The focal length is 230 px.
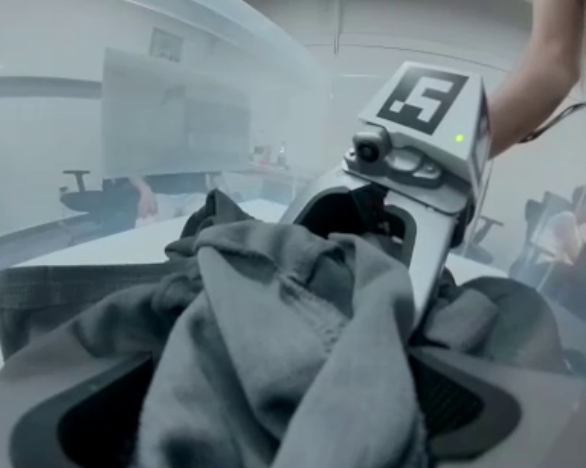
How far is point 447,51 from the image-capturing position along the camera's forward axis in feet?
5.323

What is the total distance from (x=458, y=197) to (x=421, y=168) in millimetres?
30

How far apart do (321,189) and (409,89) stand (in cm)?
10.3

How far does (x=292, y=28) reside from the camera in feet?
6.836

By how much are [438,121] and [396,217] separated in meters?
0.067

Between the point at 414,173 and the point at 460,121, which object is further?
the point at 414,173

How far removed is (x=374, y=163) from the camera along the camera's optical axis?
0.520 feet

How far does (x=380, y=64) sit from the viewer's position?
6.258 ft

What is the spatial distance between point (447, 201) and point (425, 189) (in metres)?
0.017

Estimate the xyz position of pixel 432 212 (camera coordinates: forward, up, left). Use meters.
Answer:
(0.136, 0.014, -0.089)

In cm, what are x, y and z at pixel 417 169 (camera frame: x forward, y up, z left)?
(13.9, 4.2, -8.1)

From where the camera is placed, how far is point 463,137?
111mm

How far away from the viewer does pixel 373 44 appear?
1871 millimetres

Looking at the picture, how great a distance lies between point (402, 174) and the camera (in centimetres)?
14.7

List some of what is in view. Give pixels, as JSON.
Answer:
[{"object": "grey garment", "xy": [281, 415]}]

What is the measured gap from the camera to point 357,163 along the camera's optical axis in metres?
0.170
